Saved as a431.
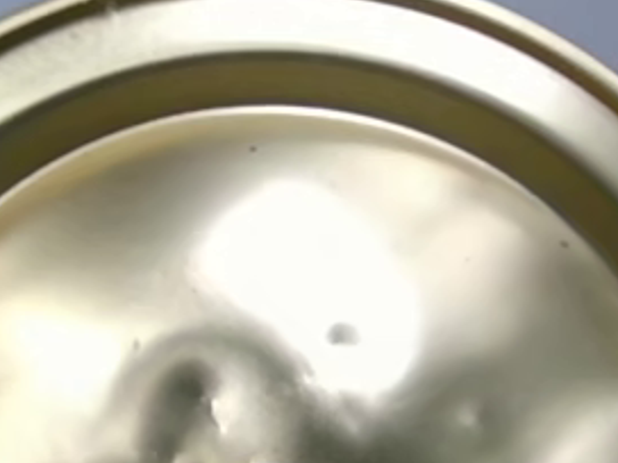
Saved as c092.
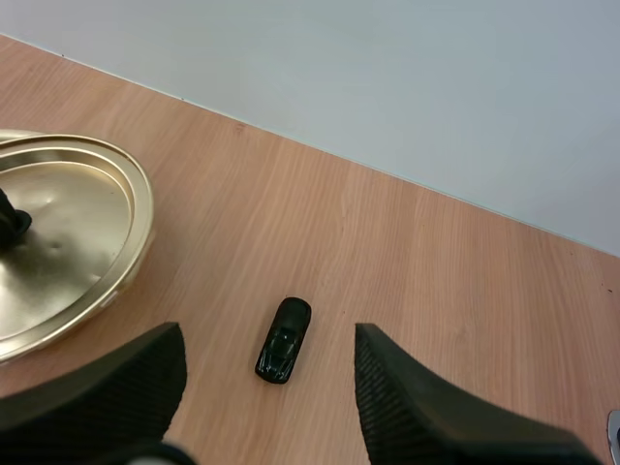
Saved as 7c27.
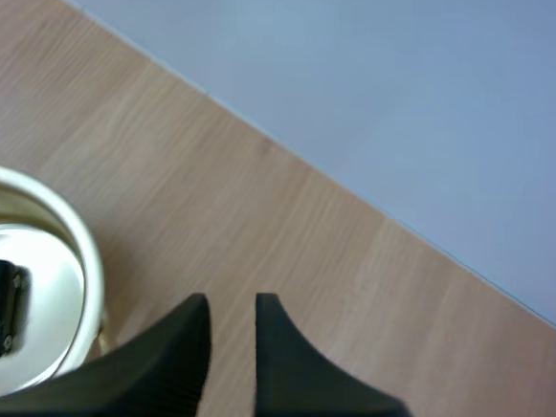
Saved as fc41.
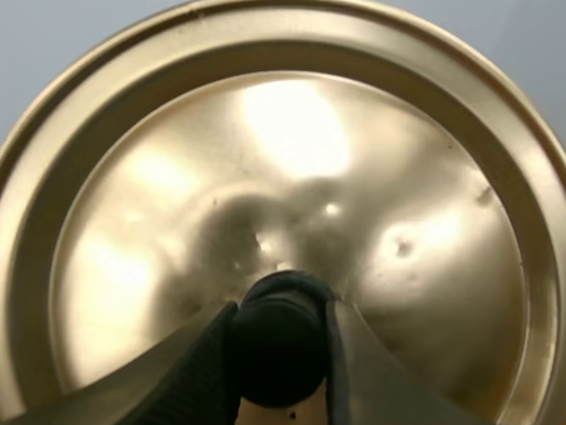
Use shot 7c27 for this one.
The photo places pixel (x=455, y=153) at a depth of 247 millimetres.
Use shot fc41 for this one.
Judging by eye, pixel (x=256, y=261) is 147 millimetres from the camera.
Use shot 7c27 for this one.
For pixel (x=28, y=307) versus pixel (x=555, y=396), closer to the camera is pixel (x=28, y=307).
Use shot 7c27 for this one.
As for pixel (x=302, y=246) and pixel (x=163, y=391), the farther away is pixel (x=302, y=246).
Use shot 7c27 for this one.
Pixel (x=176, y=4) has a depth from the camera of 270 millimetres.
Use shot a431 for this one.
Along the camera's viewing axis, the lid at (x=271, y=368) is 144 millimetres out.
